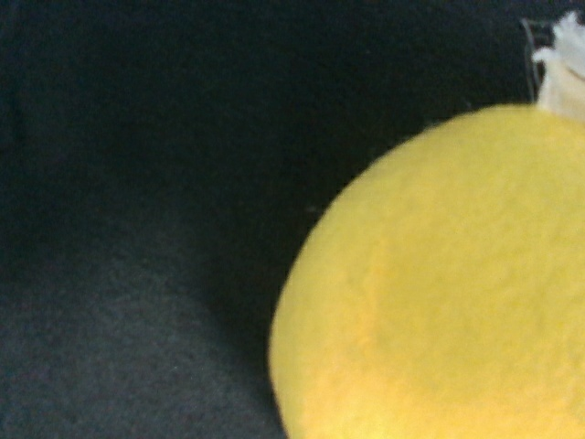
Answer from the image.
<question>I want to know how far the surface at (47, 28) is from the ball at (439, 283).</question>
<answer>Roughly 4.1 inches in a straight line.</answer>
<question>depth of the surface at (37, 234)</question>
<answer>4.8 inches.</answer>
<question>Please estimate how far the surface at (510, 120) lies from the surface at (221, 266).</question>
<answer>Around 2.7 inches.</answer>
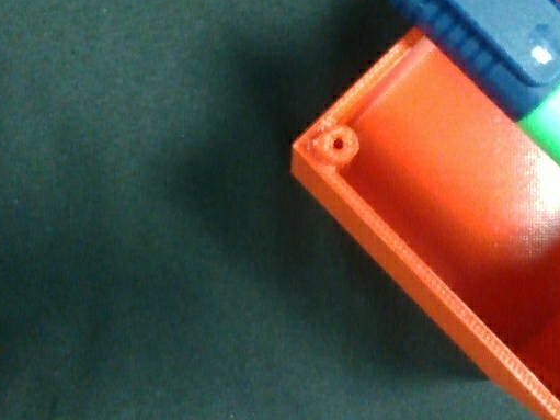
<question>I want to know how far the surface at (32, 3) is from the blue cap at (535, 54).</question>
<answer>Roughly 6.8 inches in a straight line.</answer>
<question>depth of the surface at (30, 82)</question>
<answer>9.2 inches.</answer>
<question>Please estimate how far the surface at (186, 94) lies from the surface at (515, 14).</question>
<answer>Around 4.9 inches.</answer>
